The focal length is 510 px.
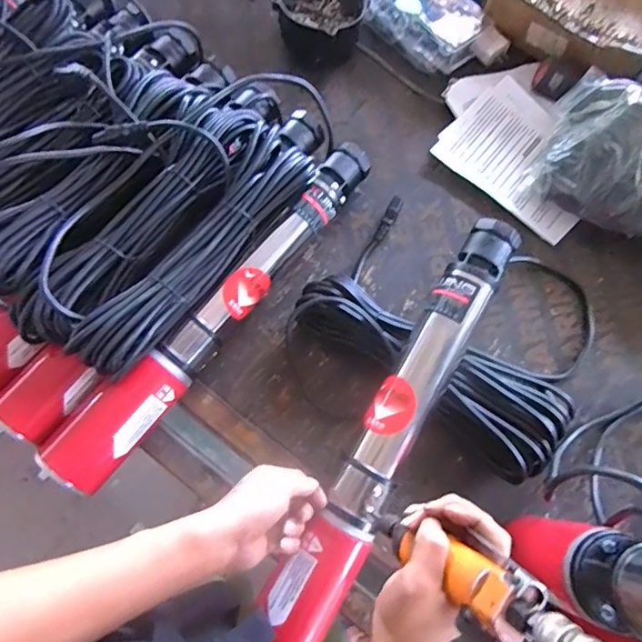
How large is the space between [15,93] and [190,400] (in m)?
0.44

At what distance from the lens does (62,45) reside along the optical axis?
25.76 inches

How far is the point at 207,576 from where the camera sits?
0.42 metres

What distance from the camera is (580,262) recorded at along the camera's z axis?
0.70 m

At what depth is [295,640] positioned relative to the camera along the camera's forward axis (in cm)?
49.9

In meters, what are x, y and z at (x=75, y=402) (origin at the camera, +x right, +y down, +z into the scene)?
(-0.272, 0.090, 0.565)

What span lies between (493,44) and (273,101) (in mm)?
351

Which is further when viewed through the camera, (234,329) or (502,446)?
(234,329)

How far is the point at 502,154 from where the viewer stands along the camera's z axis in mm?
734

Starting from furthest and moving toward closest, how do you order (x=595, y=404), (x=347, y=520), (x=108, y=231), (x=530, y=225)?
1. (x=530, y=225)
2. (x=595, y=404)
3. (x=108, y=231)
4. (x=347, y=520)

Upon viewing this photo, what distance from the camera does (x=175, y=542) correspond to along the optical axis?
417 millimetres

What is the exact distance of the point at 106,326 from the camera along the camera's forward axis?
20.58 inches

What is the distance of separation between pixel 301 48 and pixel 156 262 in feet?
1.45

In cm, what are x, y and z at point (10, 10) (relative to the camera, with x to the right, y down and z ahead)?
(-42.3, -42.3, 69.8)

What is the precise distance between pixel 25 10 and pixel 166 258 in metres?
0.41

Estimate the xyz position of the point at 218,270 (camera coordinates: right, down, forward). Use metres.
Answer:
(-0.120, -0.059, 0.599)

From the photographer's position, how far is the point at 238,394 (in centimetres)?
64.0

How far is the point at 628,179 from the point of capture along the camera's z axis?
25.42 inches

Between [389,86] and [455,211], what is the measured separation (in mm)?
229

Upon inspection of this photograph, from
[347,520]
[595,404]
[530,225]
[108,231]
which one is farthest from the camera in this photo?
[530,225]

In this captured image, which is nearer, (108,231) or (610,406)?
(108,231)

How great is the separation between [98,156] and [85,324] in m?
0.21

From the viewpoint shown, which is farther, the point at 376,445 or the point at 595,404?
the point at 595,404
